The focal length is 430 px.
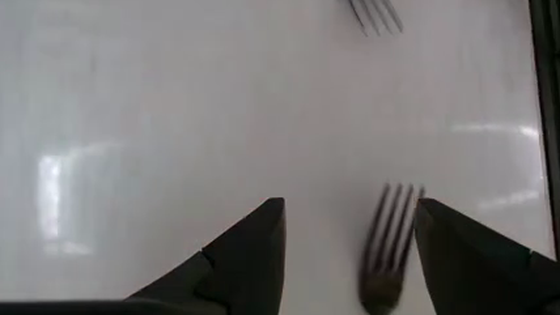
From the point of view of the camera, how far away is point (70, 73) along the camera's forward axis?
22.6 cm

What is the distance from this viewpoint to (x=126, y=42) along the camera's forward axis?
23.4 cm

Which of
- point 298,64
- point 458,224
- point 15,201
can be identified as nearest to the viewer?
point 458,224

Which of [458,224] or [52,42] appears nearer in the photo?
[458,224]

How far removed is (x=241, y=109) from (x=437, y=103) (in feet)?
0.434

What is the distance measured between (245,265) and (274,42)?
0.203m

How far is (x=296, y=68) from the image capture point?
0.256 m

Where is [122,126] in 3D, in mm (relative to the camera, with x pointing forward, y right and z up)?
(229, -82, 17)

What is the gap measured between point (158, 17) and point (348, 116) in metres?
0.124

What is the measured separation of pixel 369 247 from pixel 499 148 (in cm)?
12.0

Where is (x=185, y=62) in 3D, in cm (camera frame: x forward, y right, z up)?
(24.0, -5.3, 5.4)

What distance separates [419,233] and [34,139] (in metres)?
0.196

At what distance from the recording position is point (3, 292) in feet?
0.685

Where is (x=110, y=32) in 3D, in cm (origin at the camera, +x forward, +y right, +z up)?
(23.3, -9.1, 6.8)

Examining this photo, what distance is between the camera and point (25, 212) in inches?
8.44

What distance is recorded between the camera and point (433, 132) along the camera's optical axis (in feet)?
0.898

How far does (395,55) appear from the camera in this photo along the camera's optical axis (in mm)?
273

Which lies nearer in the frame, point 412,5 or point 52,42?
point 52,42

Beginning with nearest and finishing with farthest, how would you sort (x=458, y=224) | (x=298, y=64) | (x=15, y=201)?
(x=458, y=224), (x=15, y=201), (x=298, y=64)

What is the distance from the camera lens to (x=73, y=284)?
8.49 inches

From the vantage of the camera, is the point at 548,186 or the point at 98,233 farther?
the point at 548,186

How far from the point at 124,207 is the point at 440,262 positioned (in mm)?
178

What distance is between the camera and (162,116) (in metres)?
0.234
